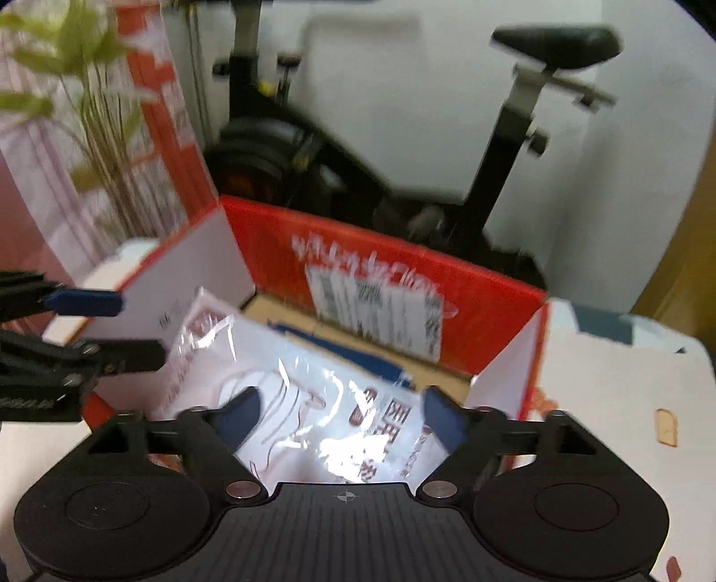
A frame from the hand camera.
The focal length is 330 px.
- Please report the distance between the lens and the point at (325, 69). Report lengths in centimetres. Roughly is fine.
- From the lens, the point at (325, 69) is about 78 centimetres away.
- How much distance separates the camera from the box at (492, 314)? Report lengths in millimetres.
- The distance between the lens and the box at (492, 314) is 225 millimetres.
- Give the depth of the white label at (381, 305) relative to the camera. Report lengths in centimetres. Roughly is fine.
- The camera sees the white label at (381, 305) at a depth of 28 centimetres.
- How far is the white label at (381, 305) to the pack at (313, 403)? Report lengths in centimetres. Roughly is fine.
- Taking depth into account, the white label at (381, 305) and the pack at (313, 403) are 10 centimetres apart.
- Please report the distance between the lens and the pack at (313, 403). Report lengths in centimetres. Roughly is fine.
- Seen from the camera, the pack at (313, 403) lies at a depth of 24 centimetres.
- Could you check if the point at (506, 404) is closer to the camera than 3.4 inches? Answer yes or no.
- no
